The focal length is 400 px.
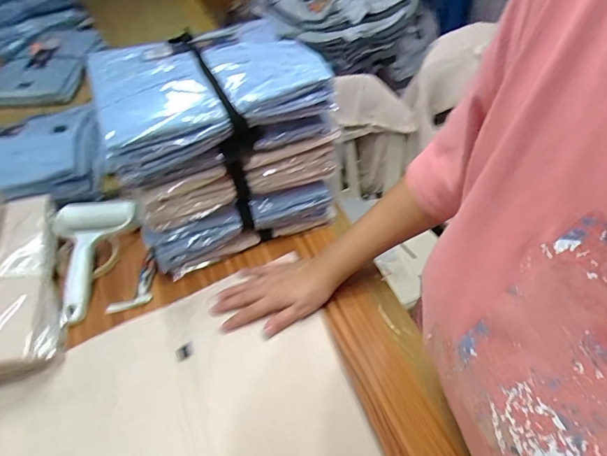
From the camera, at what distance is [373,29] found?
5.273 ft

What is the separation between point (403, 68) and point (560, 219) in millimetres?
2149

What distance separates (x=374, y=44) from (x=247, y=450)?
1.647 metres

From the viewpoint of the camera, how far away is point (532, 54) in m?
0.196

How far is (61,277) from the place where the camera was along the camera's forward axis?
0.565 meters

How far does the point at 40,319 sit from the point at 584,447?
54.0 cm

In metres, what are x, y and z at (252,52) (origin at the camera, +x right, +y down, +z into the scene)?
(-0.061, -0.209, 0.472)

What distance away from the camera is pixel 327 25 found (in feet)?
5.202

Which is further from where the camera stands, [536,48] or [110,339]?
[110,339]

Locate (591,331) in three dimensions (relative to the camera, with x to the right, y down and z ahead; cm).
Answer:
(13.3, 4.8, 18.2)

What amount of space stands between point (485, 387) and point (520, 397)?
0.022 m

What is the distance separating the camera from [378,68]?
1.750m

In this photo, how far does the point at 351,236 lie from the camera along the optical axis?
49.6 cm

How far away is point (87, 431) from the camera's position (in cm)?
42.9

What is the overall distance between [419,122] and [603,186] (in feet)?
3.465

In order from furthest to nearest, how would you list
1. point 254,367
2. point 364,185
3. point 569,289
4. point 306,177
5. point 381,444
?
1. point 364,185
2. point 306,177
3. point 254,367
4. point 381,444
5. point 569,289

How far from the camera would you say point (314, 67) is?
45.2 centimetres

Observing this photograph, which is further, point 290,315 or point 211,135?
point 290,315

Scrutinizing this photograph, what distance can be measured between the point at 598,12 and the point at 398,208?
30.1 cm

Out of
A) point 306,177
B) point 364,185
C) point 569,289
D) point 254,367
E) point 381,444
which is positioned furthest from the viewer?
point 364,185

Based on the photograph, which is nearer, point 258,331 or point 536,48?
point 536,48

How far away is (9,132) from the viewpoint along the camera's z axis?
624mm

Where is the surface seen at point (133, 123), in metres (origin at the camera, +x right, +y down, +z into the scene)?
(-0.176, -0.108, 0.408)
